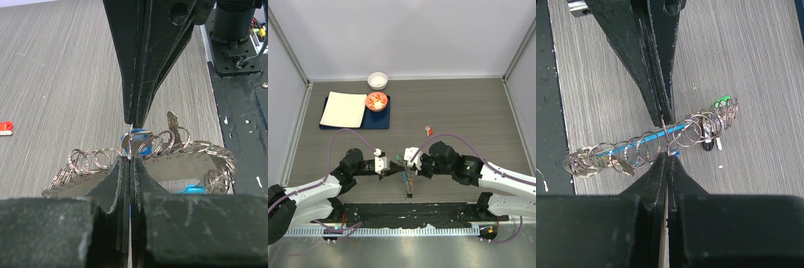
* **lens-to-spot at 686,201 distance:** 3.6 cm
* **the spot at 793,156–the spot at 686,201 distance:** 33.1 cm
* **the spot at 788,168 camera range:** 31.3 cm
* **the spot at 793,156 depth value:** 31.6 cm
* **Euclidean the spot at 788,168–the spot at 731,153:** 9.0 cm
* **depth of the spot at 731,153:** 30.1 cm
